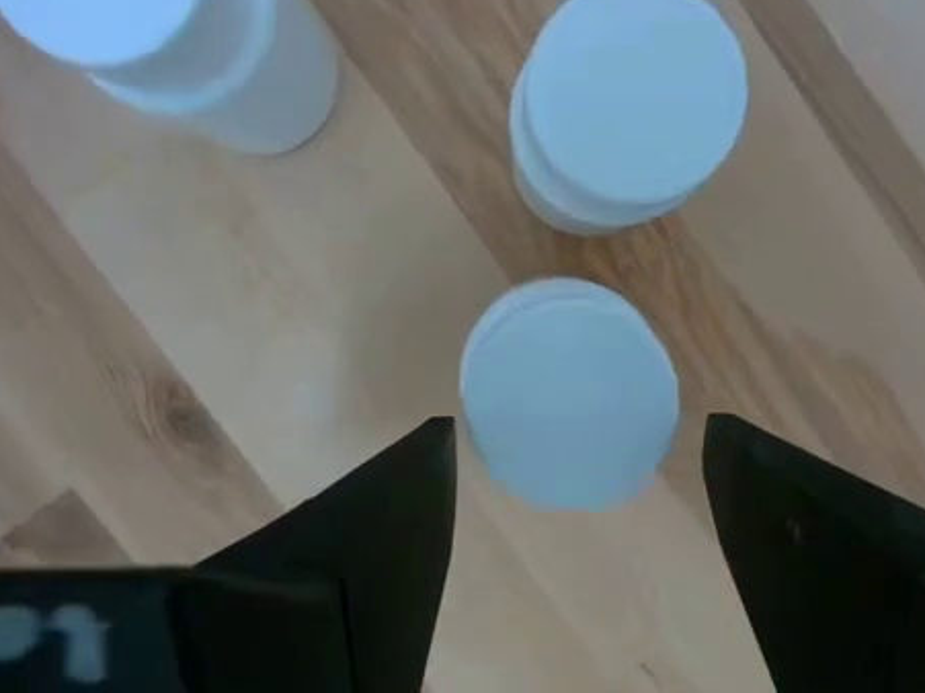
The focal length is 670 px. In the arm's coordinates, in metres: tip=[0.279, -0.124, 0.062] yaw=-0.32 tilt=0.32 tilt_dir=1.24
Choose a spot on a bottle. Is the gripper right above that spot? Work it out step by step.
Bottle: at (630, 87)
Going straight down, the gripper lands at: (589, 445)
Gap right in the picture ~ 0.005 m
Gap up in the picture ~ 0.057 m
Picture right, in the arm's axes = (cos(yaw), sin(yaw)) = (cos(-0.32), sin(-0.32)) = (0.949, -0.315)
Picture up, in the arm's axes = (-sin(yaw), cos(yaw)) = (0.315, 0.949)
Move = gap right * picture right + gap up * picture up = 0.005 * (0.949, -0.315) + 0.057 * (0.315, 0.949) = (0.023, 0.053) m
Goal = tip + move = (0.279, -0.124) + (0.023, 0.053) = (0.302, -0.071) m
Distance to move = sqrt(0.023**2 + 0.053**2) = 0.058 m
Lined up (within 0.02 m)? 0.058 >= 0.02, so no
